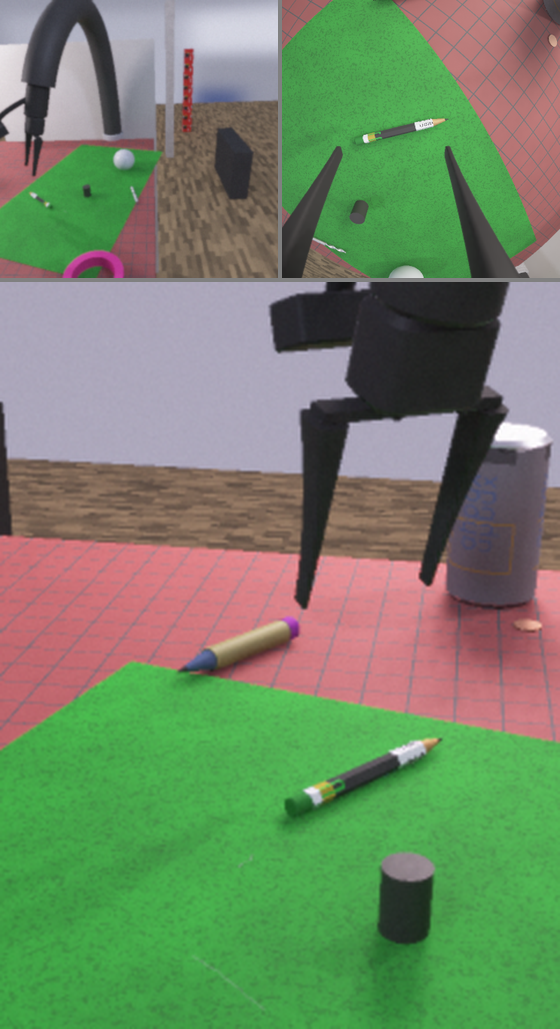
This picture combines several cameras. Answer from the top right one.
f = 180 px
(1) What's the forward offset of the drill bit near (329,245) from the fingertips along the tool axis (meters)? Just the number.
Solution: 0.027
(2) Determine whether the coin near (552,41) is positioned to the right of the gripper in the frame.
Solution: yes
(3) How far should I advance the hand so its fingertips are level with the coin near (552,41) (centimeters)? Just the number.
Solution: 13.0
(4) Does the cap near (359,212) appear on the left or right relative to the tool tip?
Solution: left
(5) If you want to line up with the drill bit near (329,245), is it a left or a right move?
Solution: left
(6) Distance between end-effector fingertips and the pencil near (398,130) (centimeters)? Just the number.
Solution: 8.9
